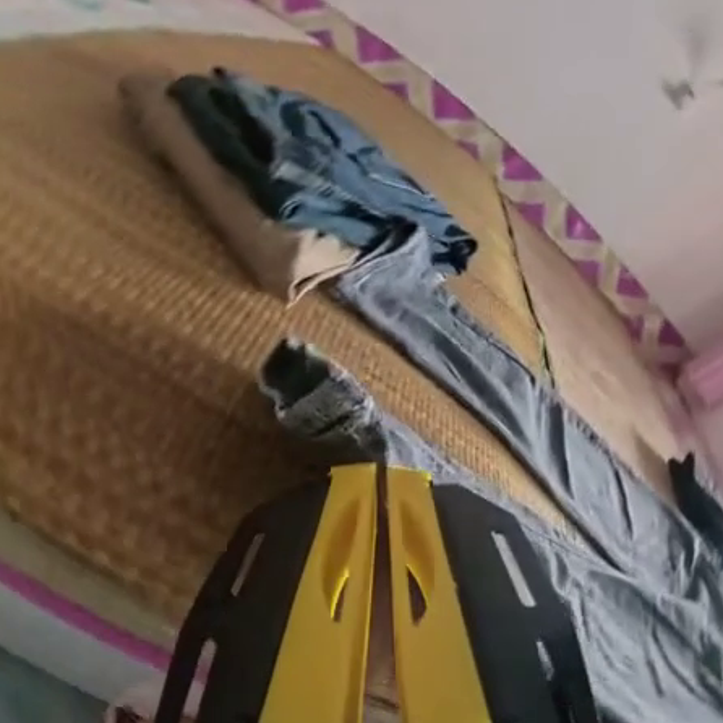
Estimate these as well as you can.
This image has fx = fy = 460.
how far away is pixel (671, 456) from the camera in this shot
[centimetres]
149.2
Is pixel (451, 281) further away from the camera than pixel (136, 383)?
yes
ok so pixel (85, 297) and pixel (337, 229), which one is further away from the camera in this shot
pixel (337, 229)
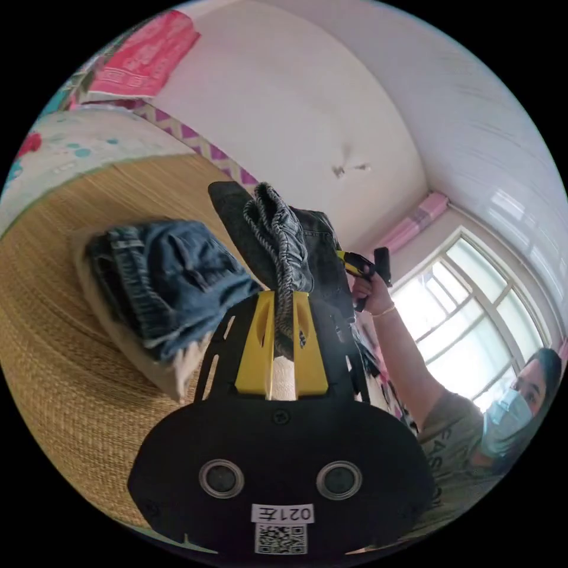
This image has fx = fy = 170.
how far away is pixel (148, 297) from the camera in this shot
[centimetres]
21.5
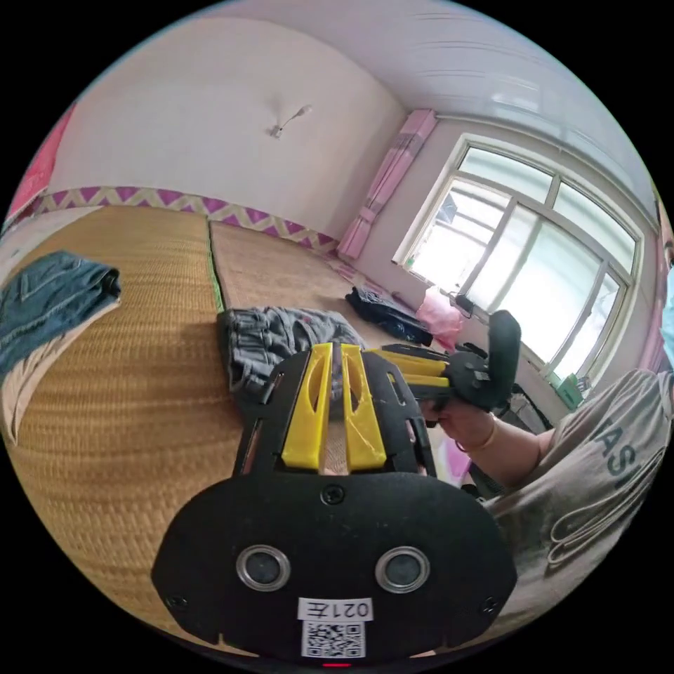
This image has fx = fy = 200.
how far away is pixel (501, 243) from the camera in this shot
[centimetres]
155.3
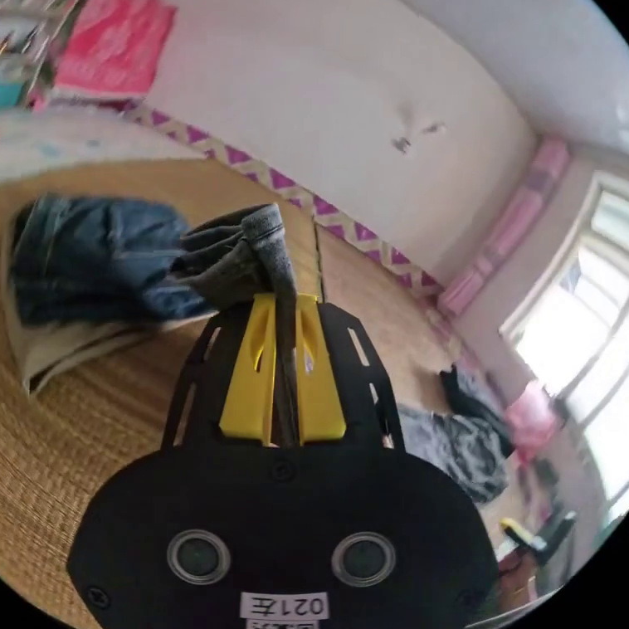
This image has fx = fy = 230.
how far away is pixel (446, 291) from the camera in this shot
[centimetres]
258.4
